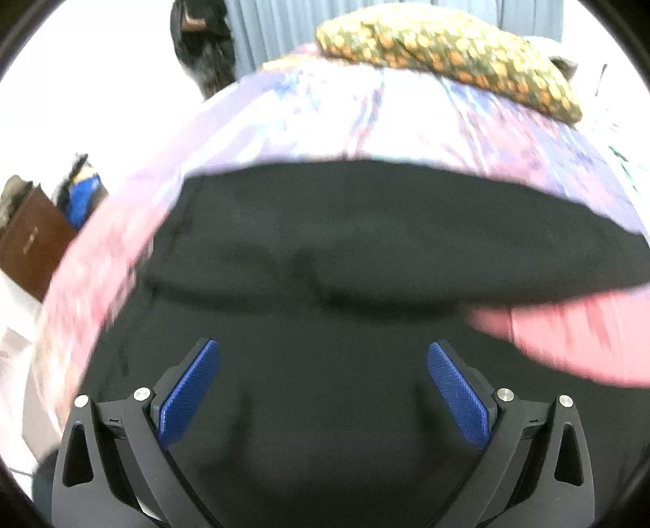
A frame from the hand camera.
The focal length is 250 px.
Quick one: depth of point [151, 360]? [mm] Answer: About 161 mm.
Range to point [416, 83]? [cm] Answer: About 49.6 cm.
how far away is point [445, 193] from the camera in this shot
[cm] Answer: About 23.4 cm.
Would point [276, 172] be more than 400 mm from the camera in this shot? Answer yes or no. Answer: No.
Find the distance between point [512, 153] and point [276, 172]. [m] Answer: About 0.394 m.
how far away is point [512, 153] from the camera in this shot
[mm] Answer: About 306 mm.
